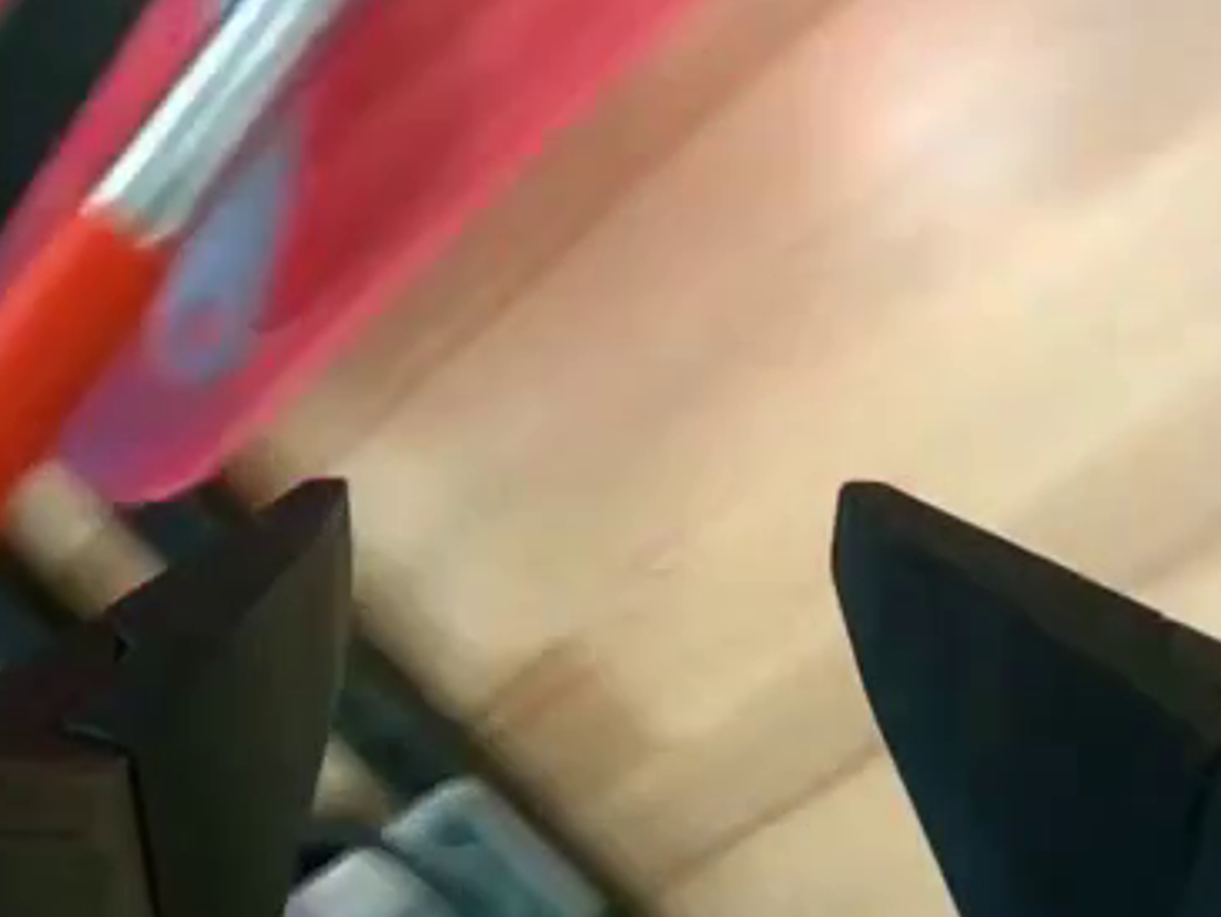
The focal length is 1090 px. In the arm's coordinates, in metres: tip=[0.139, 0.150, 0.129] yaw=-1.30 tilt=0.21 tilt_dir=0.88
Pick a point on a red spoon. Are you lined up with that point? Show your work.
Red spoon: pixel (58, 363)
Where the gripper would land: (620, 321)
Error right in the picture ≈ -0.086 m
Error up in the picture ≈ 0.004 m
Picture right, in the arm's axes = (cos(yaw), sin(yaw)) = (cos(-1.30), sin(-1.30)) = (0.267, -0.964)
Picture up, in the arm's axes = (-sin(yaw), cos(yaw)) = (0.964, 0.267)
Move = error right × picture right + error up × picture up = -0.086 × (0.267, -0.964) + 0.004 × (0.964, 0.267) = (-0.019, 0.084) m
Goal = tip + move = (0.139, 0.150) + (-0.019, 0.084) = (0.120, 0.234) m
Distance to move = √((-0.019)² + 0.084²) = 0.086 m
Lined up (within 0.02 m)? 0.086 ≥ 0.02, so no
